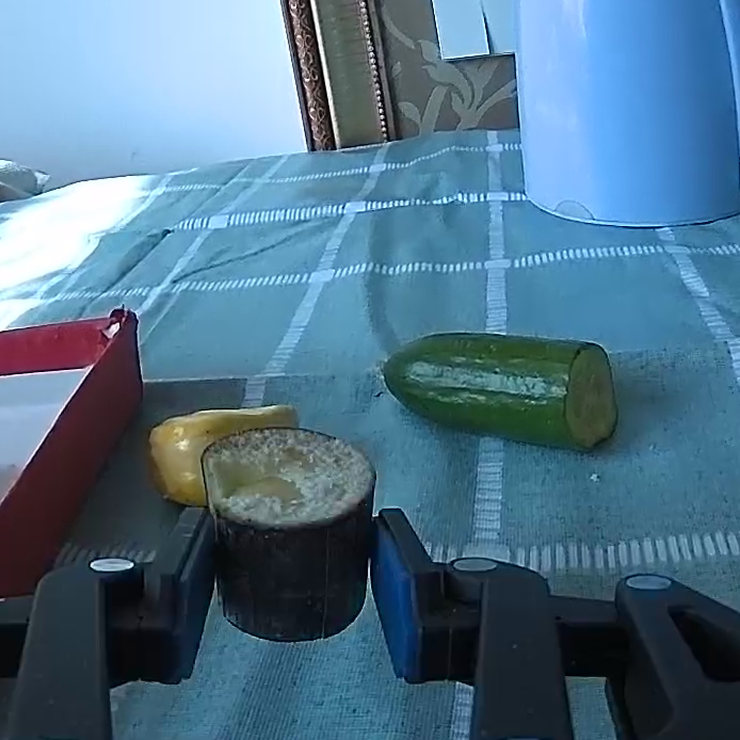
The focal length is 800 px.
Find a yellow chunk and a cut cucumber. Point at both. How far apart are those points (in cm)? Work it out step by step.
Yellow chunk: pixel (181, 457), depth ≈ 23.9 cm
Cut cucumber: pixel (502, 390), depth ≈ 23.8 cm
Gap across the image ≈ 10.0 cm
Depth gap = 23.9 - 23.8 = 0.1 cm
Distance = √(gap across the image² + depth gap²) = √(10.0² + 0.1²) = 10.0 cm
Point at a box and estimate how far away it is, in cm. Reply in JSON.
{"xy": [86, 438], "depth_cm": 25.9}
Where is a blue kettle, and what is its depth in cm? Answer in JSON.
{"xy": [641, 22], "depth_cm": 35.7}
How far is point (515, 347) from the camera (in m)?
0.242
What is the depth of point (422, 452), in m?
0.254
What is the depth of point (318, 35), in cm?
68.4
